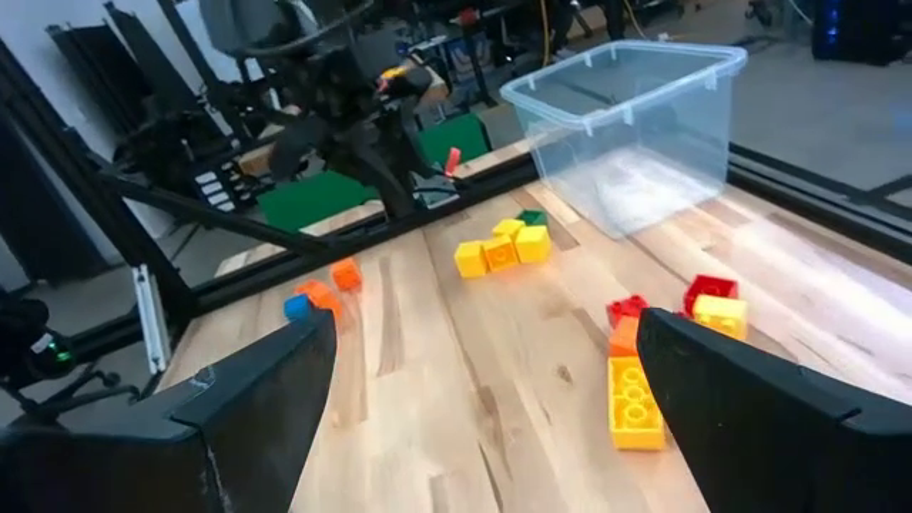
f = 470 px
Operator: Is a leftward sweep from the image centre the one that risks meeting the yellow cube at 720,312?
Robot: No
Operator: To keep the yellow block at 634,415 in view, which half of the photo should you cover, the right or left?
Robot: Left
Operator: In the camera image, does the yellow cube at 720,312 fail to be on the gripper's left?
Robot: Yes
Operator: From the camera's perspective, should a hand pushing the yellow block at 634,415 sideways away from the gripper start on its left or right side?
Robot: Left
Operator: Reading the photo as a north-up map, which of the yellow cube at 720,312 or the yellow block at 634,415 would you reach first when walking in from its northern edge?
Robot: The yellow cube
